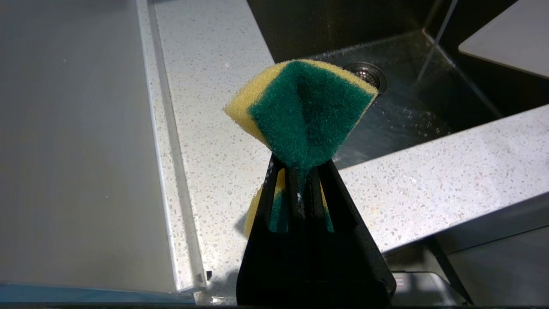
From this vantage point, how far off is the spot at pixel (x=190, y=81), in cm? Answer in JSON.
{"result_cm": 39.2}

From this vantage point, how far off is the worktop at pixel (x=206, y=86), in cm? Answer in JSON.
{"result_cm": 38.7}

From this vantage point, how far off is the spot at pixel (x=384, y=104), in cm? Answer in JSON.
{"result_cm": 63.1}

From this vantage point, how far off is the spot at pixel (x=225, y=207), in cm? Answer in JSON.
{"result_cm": 30.4}

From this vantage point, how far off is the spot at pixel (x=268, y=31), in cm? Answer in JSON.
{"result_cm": 62.7}

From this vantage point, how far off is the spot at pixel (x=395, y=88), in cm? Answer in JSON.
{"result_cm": 65.2}

